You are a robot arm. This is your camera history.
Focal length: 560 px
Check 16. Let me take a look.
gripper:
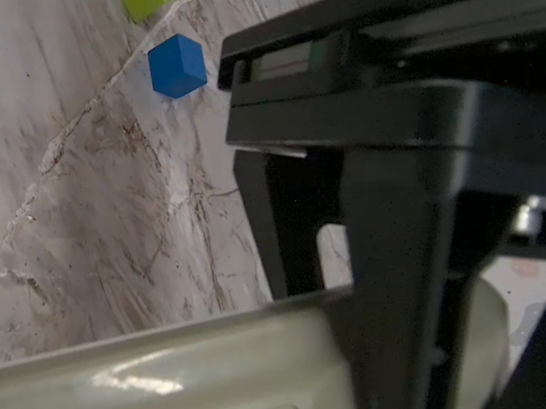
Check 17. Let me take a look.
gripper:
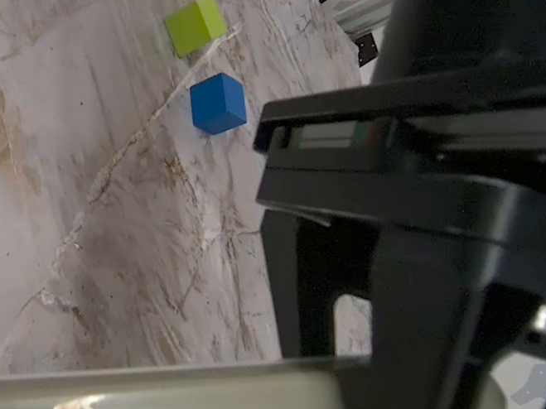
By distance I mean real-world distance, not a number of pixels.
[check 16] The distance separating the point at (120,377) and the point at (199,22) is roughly 44.8 centimetres.
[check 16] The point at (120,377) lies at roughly 9.7 centimetres from the camera.
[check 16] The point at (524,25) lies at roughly 8.9 centimetres from the camera.
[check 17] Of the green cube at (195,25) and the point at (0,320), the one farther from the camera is the green cube at (195,25).
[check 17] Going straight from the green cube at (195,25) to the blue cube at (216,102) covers 5.5 centimetres.
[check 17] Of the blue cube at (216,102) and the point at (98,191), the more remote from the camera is the blue cube at (216,102).
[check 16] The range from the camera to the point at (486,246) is 10.2 centimetres.
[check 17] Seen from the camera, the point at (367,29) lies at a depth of 92.1 centimetres.
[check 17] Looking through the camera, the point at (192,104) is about 42.9 centimetres away.
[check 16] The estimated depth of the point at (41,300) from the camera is 26.7 centimetres.
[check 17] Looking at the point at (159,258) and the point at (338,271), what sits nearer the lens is the point at (338,271).
